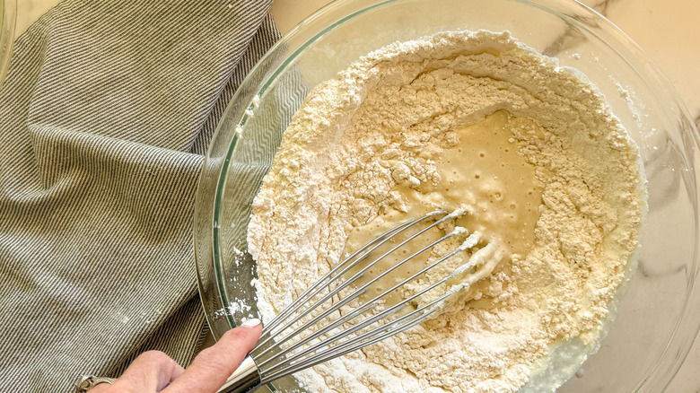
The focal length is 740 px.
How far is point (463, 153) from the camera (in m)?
0.444
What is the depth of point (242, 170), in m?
0.415
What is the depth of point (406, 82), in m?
0.431
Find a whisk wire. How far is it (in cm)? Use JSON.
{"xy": [371, 301], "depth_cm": 39.6}
